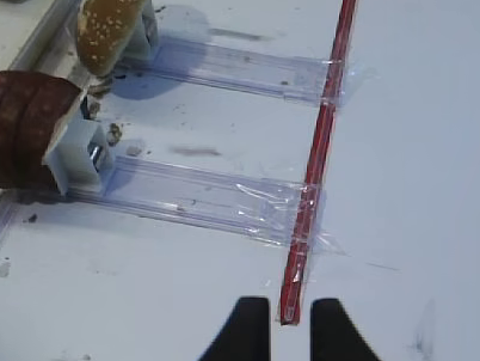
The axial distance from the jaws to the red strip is 26.2cm.
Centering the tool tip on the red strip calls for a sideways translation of 2.3cm to the right.
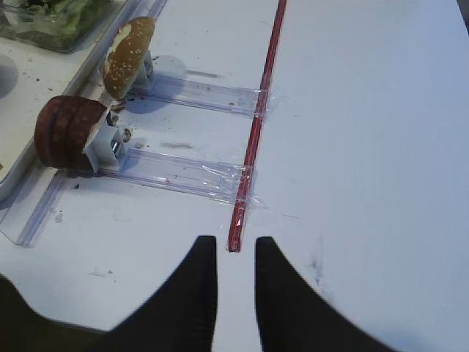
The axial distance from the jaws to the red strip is 29.2cm.
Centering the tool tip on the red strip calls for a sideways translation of 2.9cm to the right.
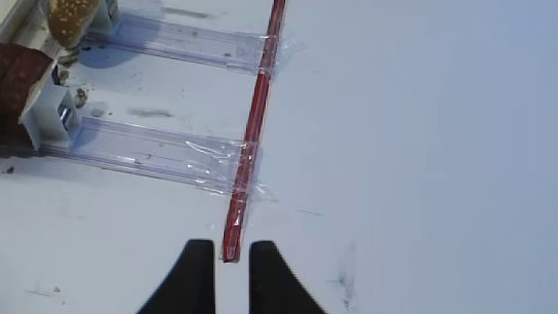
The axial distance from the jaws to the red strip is 26.2cm.
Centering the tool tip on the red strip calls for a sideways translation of 2.3cm to the right.
